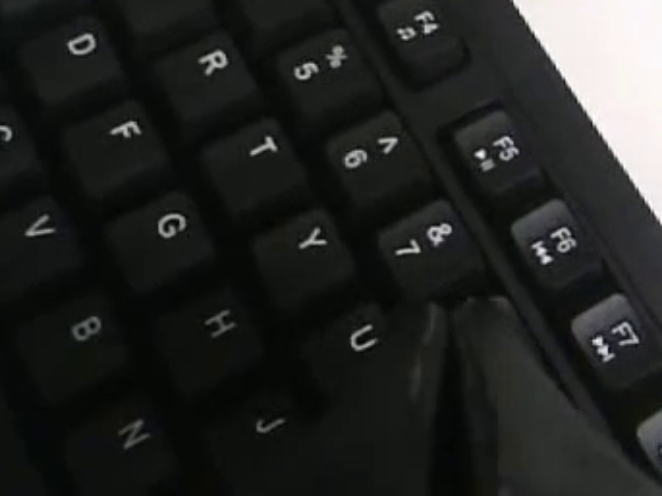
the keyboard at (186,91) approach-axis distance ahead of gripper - 2.4 in
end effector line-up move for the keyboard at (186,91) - left by 1.7 in / up by 1.0 in
